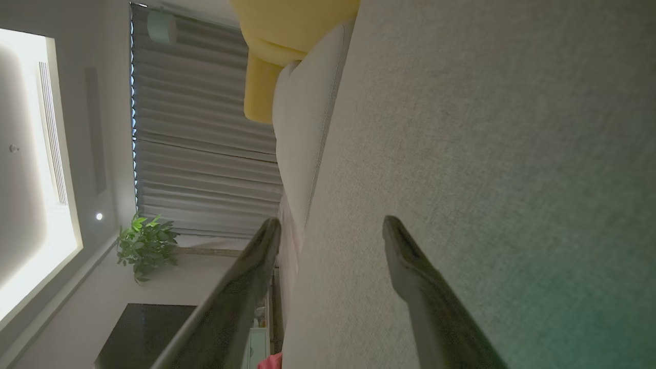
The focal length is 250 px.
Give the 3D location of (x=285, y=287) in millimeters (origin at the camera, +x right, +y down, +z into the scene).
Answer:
(-464, 889, 2712)

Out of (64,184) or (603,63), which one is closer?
(603,63)

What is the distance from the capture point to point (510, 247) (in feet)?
0.332

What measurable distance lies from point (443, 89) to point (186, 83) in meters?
3.881

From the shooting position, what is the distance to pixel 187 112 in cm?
333.5

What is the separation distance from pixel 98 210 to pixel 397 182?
14.379 ft

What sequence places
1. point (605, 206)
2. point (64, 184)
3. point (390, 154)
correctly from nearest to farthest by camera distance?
point (605, 206) → point (390, 154) → point (64, 184)

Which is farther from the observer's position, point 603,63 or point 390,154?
point 390,154

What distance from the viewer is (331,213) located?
0.286 metres

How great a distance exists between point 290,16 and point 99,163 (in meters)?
3.714

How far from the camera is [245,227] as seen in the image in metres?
4.187

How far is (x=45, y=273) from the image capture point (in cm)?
238.7

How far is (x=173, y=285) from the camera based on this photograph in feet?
10.112

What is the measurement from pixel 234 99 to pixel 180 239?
7.568ft

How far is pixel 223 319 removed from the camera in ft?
0.213

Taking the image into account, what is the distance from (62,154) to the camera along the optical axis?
2.455 metres

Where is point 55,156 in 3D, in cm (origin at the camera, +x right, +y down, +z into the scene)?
(-271.4, -48.3, 239.0)

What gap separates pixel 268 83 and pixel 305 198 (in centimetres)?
235.7

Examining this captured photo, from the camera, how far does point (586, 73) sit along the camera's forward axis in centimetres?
8.1

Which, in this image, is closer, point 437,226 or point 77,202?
point 437,226

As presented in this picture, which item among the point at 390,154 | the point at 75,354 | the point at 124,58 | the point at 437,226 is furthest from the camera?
the point at 124,58

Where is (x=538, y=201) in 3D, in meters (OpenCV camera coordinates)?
(0.079, -0.001, 0.093)

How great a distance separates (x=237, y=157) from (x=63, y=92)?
1902mm
